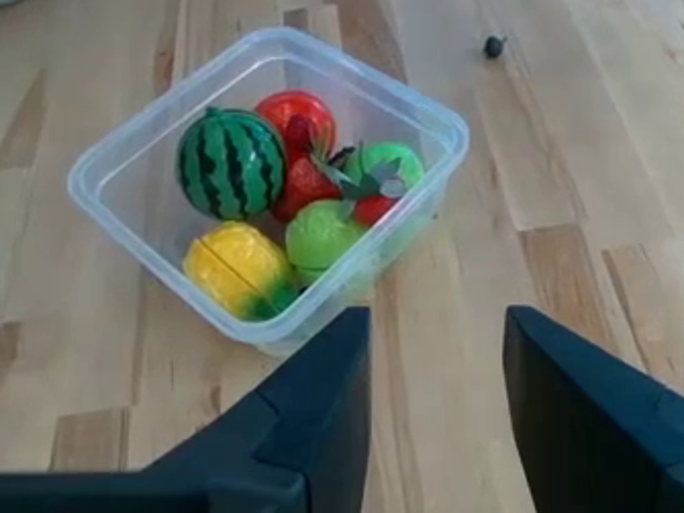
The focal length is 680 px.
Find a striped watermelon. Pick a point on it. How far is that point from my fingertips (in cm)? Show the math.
Where the fingertips would meet: pixel (452, 333), depth: about 10.9 cm
Striped watermelon: pixel (229, 164), depth: about 36.8 cm
Ahead = object depth - fingertip depth = 36.8 - 10.9 = 25.9 cm
Right of the fingertips: about -9.7 cm
Down from the fingertips: about -4.8 cm
Distance = sqrt(ahead^2 + right^2 + down^2) = sqrt(25.9^2 + (-9.7)^2 + (-4.8)^2) = 28.1 cm
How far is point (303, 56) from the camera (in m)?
0.436
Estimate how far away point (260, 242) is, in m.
0.369
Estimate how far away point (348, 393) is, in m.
0.079
